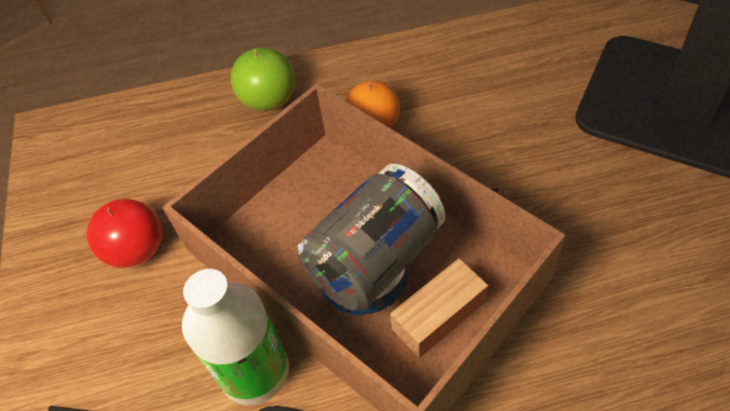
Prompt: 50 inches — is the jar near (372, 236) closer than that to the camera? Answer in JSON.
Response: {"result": true}

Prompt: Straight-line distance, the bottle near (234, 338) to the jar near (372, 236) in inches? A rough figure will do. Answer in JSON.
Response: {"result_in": 5}

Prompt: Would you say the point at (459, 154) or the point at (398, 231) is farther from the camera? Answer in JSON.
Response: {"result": "point at (459, 154)"}

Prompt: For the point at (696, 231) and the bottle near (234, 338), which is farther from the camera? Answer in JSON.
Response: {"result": "point at (696, 231)"}

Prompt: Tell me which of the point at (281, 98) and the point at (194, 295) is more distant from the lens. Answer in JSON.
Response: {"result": "point at (281, 98)"}

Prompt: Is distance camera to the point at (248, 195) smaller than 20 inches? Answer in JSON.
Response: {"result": false}

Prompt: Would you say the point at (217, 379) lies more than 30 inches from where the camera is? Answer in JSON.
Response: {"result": false}

